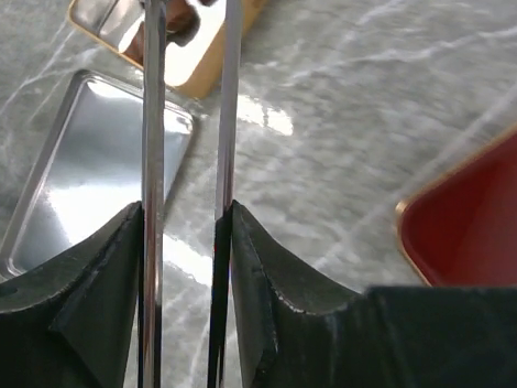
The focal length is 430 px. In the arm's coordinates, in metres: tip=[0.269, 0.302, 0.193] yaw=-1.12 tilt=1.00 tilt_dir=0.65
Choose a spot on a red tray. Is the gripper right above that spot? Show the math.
Red tray: pixel (472, 228)
Spot straight below the gripper: (268, 208)
Error right in the picture ≈ 0.135 m
Error up in the picture ≈ -0.013 m
Picture right, in the arm's axes = (cos(yaw), sin(yaw)) = (cos(-1.12), sin(-1.12)) = (0.436, -0.900)
Picture up, in the arm's axes = (-sin(yaw), cos(yaw)) = (0.900, 0.436)
Move = error right × picture right + error up × picture up = 0.135 × (0.436, -0.900) + (-0.013) × (0.900, 0.436) = (0.047, -0.127) m
Target = tip + move = (0.269, 0.302) + (0.047, -0.127) = (0.316, 0.175) m
Length of the move = √(0.047² + (-0.127)²) = 0.135 m
Lined up (within 0.02 m)? 0.135 ≥ 0.02, so no
